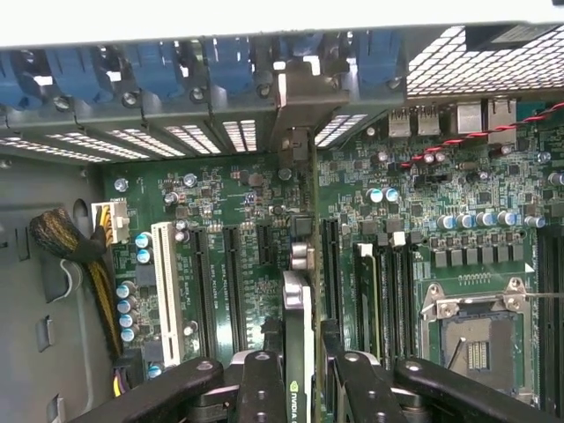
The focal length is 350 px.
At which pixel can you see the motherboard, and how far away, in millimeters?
(219,203), 217 millimeters

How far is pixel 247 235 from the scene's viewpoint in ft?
0.717

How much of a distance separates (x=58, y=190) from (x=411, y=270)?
20.9 centimetres

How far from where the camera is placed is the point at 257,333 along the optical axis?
0.223 m

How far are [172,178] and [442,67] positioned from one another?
0.157 meters

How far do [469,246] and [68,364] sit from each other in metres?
0.243

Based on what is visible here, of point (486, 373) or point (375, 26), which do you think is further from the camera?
point (486, 373)

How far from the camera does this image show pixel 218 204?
0.217m

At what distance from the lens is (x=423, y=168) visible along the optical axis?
0.221 m

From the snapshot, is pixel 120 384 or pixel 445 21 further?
pixel 120 384

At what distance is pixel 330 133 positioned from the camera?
16.0 centimetres

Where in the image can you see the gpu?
(297,309)

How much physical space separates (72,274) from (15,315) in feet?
0.110

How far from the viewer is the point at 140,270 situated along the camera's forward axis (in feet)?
0.697

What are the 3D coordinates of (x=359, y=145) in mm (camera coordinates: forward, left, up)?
(219, -49, 44)

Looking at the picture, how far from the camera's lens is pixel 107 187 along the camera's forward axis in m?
0.213

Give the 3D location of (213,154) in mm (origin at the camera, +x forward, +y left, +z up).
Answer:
(208, 40, 37)

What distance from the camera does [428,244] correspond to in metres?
0.225

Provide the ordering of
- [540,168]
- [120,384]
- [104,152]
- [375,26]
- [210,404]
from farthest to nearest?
[540,168]
[120,384]
[104,152]
[210,404]
[375,26]
